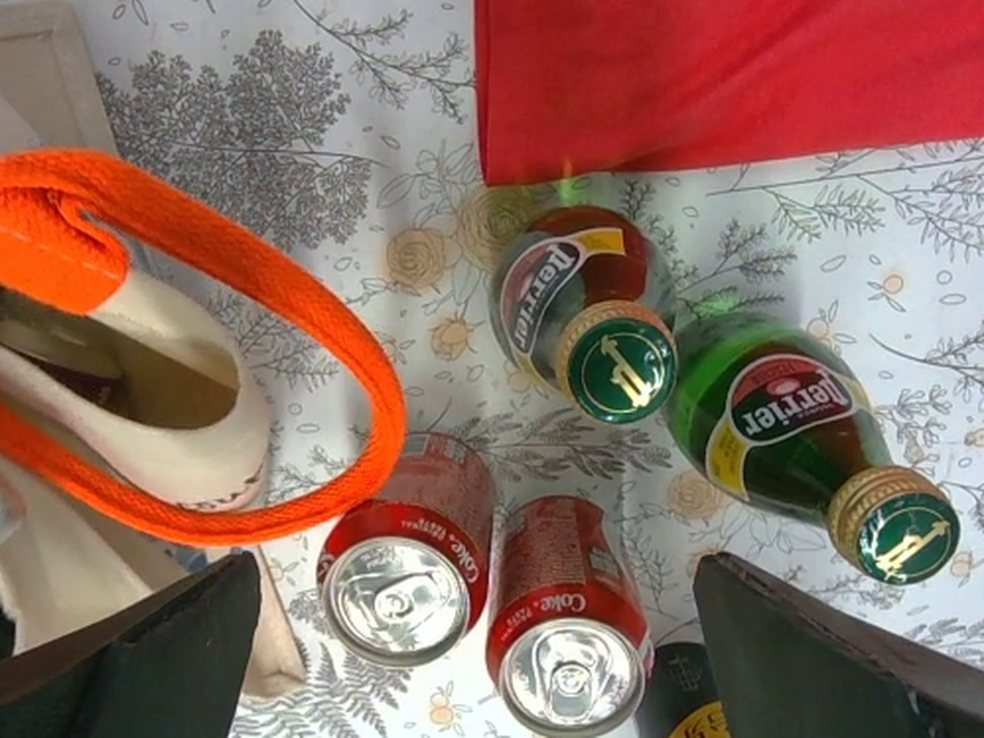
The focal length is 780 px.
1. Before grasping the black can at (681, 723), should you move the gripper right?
Yes
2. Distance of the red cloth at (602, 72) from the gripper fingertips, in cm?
24.7
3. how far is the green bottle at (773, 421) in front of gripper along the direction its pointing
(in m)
0.082
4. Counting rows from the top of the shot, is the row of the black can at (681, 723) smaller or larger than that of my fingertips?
Larger
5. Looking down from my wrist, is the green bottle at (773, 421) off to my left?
No
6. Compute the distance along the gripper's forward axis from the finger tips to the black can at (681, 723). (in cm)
5.0
